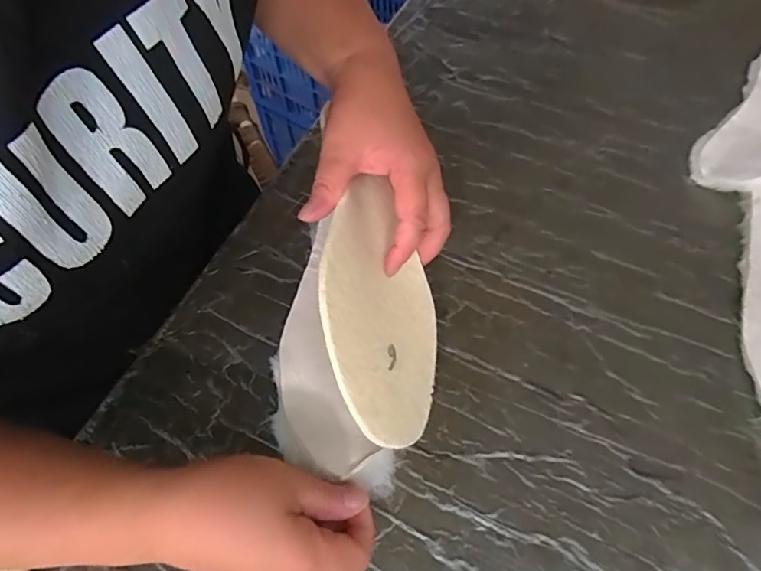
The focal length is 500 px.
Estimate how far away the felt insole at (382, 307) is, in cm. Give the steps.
Endpoints: (351, 181), (408, 446)
Real span: about 18.0 cm
Span in pixels = sqrt((408 - 351)^2 + (446 - 181)^2) = 271 px
Distance = focal length * real span / span in pixels = 500 * 18.0 / 271 = 33.2 cm
